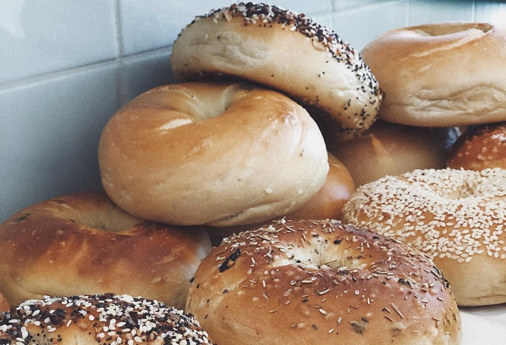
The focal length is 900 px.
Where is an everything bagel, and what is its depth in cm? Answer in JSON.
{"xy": [299, 57], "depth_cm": 43.9}
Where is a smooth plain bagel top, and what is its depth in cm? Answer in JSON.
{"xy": [212, 155], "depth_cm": 41.0}
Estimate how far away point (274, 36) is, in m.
0.438
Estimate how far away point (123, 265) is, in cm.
40.7
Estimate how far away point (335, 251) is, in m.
0.411
